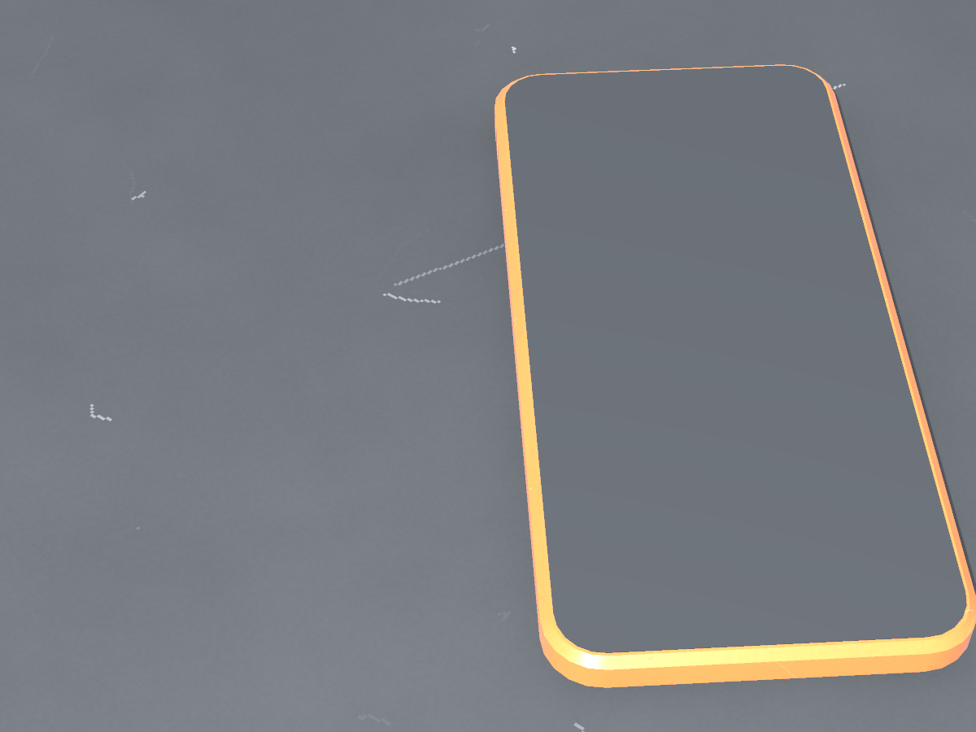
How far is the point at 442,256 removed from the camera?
347mm

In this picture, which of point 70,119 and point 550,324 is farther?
point 70,119

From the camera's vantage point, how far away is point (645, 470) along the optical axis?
0.990 ft

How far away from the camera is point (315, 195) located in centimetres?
35.8

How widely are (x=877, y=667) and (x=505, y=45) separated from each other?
0.166m

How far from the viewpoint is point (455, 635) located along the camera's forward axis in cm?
29.0

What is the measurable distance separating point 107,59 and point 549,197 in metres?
0.105

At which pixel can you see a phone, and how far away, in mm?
(716, 388), 314 mm

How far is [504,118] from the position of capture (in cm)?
36.1

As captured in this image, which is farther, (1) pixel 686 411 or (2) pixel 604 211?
(2) pixel 604 211

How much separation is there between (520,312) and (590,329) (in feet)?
0.043

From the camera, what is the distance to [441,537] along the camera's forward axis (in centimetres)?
30.3

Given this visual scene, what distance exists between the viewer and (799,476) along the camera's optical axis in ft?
0.987

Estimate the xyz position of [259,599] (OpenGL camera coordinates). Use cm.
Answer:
(-3.7, -3.7, -29.5)

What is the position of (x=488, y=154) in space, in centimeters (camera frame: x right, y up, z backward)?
(0.0, 4.2, -36.6)

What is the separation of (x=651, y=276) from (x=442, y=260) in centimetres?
4.1

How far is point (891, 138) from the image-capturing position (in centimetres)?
36.9

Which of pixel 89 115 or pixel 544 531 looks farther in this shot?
pixel 89 115
